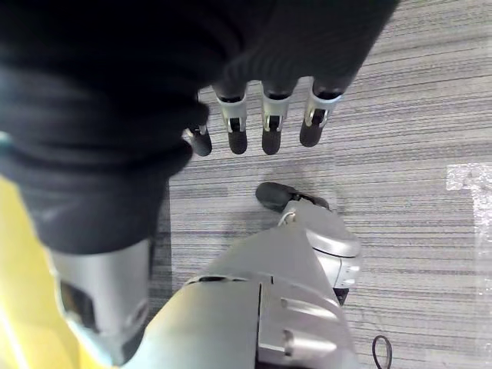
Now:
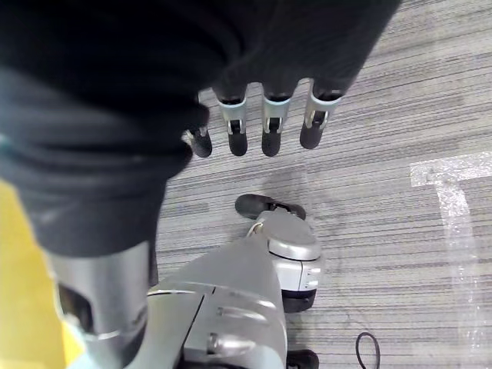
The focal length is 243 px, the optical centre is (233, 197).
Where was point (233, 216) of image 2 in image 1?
[252, 203]
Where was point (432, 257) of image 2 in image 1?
[459, 264]
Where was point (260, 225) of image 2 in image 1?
[292, 215]
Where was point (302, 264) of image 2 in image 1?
[341, 260]
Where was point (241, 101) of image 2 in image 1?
on the gripper
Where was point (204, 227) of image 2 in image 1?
[221, 212]
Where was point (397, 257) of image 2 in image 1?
[422, 261]
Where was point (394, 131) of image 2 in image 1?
[435, 128]
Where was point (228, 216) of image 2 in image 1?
[247, 203]
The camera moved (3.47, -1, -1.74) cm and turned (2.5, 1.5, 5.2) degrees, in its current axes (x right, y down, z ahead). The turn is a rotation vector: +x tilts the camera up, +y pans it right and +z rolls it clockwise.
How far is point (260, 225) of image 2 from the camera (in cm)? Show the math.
Match in image 1: (292, 215)
Lens distortion: small
Corrected for the turn = (292, 215) rotated by (-2.5, -1.5, -5.2) degrees = (287, 220)
Shift in x = 287 − 260 = 27 px
Pixels from centre = 287 − 233 = 54 px
Depth = (focal length × move right − pixels from centre × move ahead) / shift = (243 × 3.47 − 54 × (-1.74)) / 27 = (843.21 − (-93.96)) / 27 = 937.17 / 27 = 34.7 cm
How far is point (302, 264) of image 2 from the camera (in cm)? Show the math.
Match in image 1: (341, 260)
Lens distortion: small
Corrected for the turn = (341, 260) rotated by (-2.5, -1.5, -5.2) degrees = (340, 261)
Shift in x = 340 − 302 = 38 px
Pixels from centre = 340 − 233 = 107 px
Depth = (focal length × move right − pixels from centre × move ahead) / shift = (243 × 3.47 − 107 × (-1.74)) / 38 = (843.21 − (-186.18)) / 38 = 1029.39 / 38 = 27.1 cm
